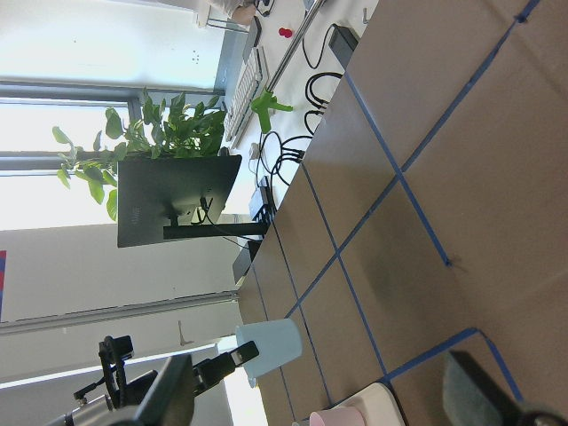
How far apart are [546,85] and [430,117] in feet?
0.529

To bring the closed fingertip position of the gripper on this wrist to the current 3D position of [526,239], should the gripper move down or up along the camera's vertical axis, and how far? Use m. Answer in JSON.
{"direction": "up", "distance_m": 0.029}

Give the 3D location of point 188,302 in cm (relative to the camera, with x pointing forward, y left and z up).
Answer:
(143.6, 33.8, -31.0)

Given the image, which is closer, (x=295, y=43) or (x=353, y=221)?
(x=353, y=221)

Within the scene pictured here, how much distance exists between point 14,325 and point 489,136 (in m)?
1.447

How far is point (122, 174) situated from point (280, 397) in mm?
733

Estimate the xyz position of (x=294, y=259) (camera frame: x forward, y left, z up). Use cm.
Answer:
(100.3, -2.0, -11.3)

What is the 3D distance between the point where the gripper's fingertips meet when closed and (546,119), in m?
0.390

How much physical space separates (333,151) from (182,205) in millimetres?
591

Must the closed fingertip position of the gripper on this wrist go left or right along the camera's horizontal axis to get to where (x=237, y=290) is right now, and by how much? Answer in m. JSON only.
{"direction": "left", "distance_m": 0.185}

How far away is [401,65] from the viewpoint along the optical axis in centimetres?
60.8

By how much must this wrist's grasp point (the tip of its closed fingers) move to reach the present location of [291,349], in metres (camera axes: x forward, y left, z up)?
(0.439, 0.004, -0.140)

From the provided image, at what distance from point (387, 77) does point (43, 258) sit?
2.626 m

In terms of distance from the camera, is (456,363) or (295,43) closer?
(456,363)

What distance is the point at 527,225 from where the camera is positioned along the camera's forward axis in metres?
0.442

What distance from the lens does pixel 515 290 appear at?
46.1 cm

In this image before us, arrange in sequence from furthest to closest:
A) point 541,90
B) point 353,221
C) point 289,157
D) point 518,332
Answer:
point 289,157, point 353,221, point 518,332, point 541,90

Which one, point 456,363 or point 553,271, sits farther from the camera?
point 553,271

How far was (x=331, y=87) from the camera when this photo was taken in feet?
2.874

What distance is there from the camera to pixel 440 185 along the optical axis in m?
0.552

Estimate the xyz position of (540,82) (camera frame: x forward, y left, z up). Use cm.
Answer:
(41.9, -25.9, 13.3)

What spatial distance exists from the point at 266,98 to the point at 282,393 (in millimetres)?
795

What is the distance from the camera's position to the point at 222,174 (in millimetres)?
1160

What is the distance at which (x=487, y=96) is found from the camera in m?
0.477

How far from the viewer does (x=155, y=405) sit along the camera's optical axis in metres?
0.112

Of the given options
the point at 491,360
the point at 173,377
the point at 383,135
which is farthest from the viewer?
the point at 383,135

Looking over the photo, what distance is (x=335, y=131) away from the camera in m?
0.788
